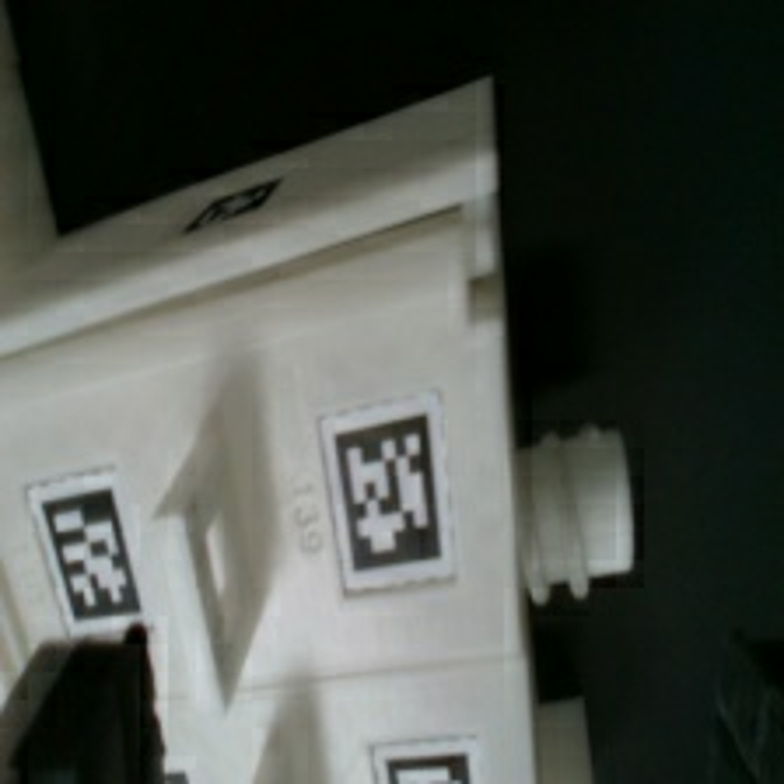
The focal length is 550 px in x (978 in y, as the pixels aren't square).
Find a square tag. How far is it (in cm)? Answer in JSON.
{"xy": [386, 460], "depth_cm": 11.4}
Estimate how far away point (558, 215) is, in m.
0.154
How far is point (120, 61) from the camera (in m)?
0.160
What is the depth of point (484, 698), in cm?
12.5
